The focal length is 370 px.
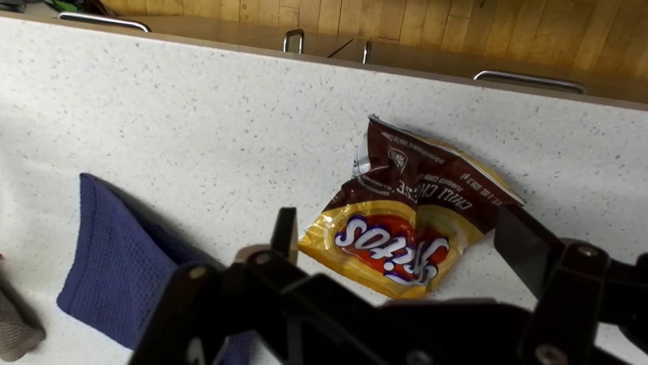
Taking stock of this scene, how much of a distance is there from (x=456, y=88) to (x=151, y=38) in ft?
0.71

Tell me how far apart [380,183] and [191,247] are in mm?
194

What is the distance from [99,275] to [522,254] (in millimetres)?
348

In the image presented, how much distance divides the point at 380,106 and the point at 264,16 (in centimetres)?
98.3

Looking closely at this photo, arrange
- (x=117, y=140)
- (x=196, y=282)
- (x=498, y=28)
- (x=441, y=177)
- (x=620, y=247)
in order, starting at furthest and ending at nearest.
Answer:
(x=498, y=28)
(x=117, y=140)
(x=620, y=247)
(x=441, y=177)
(x=196, y=282)

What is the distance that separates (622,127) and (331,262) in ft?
0.68

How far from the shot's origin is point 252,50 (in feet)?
0.89

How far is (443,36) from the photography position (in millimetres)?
1012

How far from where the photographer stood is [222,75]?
268 millimetres

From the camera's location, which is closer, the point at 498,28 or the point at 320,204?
the point at 320,204

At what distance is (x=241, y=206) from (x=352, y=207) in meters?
0.11

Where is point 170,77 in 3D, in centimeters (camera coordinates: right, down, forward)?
(-11.6, -7.8, 27.5)

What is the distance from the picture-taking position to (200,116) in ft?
0.93

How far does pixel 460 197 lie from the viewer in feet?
0.78

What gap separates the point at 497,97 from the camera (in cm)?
24.4

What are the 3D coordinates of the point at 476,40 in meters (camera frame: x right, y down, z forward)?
(0.402, -0.385, 1.000)

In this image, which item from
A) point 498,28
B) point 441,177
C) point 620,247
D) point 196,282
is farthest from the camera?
point 498,28

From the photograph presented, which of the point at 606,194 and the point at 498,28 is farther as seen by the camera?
the point at 498,28

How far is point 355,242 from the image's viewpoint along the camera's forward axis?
253mm

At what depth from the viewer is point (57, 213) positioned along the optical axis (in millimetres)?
345

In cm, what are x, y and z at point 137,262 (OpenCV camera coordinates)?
(-14.9, 6.2, 29.4)

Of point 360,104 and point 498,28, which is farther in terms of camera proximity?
point 498,28

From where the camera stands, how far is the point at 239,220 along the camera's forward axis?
0.32m
